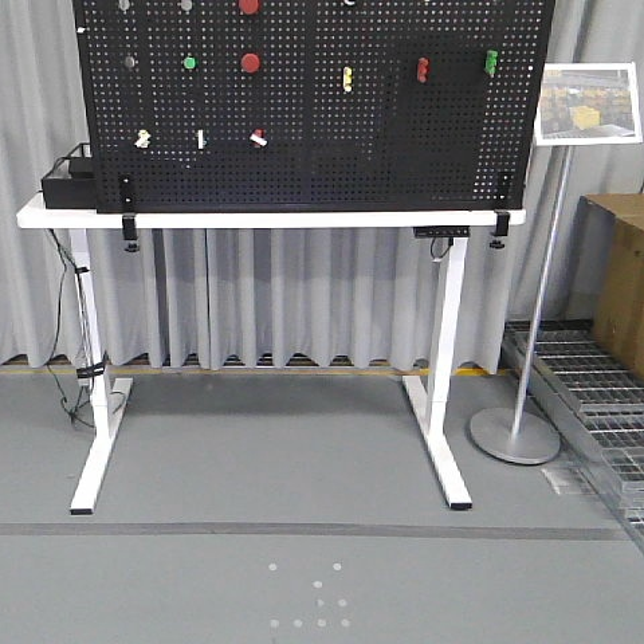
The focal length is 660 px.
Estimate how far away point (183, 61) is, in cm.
139.3
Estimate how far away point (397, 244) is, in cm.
226.9
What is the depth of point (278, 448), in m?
2.089
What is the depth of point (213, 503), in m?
1.878
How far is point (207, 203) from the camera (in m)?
1.531
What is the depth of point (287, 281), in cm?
233.7
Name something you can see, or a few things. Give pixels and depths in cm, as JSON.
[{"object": "brown cardboard box", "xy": [636, 262], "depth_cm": 198.4}, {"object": "green rotary knob", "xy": [491, 58], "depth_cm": 136.9}, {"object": "yellow rotary knob", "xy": [346, 81], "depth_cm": 138.9}, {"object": "black cable bundle", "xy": [73, 356], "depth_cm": 248.0}, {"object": "silver sign stand", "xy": [593, 102], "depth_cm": 168.1}, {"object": "red rotary knob", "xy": [423, 66], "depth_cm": 138.7}]
